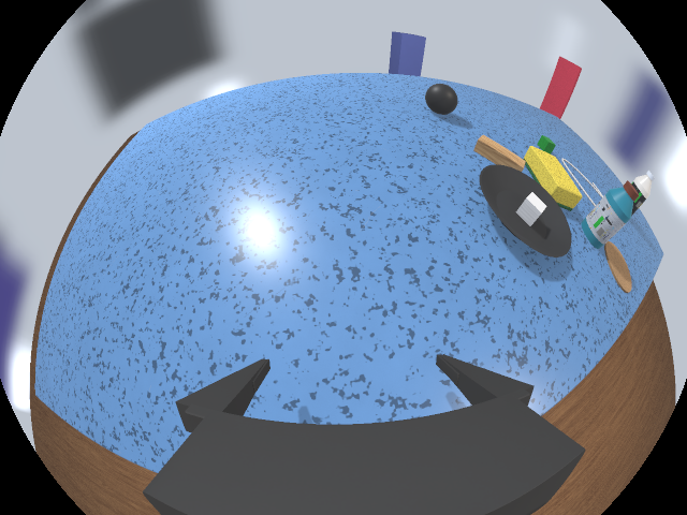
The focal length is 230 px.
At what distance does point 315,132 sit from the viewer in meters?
0.309

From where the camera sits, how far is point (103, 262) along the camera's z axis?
0.628ft

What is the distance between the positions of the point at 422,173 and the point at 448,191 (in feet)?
0.132

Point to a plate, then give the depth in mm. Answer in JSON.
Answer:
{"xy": [508, 202], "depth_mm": 230}

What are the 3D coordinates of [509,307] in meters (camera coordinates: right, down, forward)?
(0.152, 0.046, 0.166)

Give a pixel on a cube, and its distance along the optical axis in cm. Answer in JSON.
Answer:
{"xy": [531, 208], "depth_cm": 19.8}

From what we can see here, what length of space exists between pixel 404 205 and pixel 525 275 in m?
0.152

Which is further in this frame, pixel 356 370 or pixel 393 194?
pixel 393 194

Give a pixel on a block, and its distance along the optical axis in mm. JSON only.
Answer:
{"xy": [498, 153], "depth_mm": 265}

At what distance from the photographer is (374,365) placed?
148 mm

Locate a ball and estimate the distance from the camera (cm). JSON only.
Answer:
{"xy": [441, 99], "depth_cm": 31.9}

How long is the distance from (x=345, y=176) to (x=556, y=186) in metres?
0.314

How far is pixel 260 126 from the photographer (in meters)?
0.333

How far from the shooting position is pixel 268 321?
164 millimetres

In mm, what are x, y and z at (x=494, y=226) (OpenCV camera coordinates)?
(169, -34, 214)

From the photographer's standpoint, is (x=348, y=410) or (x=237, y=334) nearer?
(x=348, y=410)

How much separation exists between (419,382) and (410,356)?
0.021 metres

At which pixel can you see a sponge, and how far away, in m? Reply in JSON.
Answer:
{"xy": [552, 177], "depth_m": 0.224}

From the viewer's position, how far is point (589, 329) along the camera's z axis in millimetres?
141

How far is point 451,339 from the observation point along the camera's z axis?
155mm

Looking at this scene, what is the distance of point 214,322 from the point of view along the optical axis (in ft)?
0.531

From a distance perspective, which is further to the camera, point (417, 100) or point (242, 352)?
point (417, 100)
